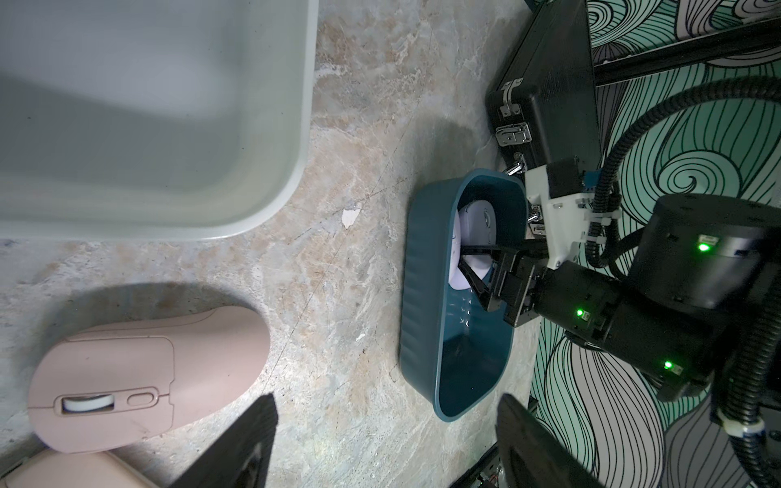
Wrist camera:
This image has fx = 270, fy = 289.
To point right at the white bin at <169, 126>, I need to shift 12.1 cm to the left and 7.6 cm up.
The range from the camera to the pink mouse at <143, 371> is 13.6 cm.
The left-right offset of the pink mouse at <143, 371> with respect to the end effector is 12.1 cm to the left.
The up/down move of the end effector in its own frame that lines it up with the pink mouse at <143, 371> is 2.5 cm down.
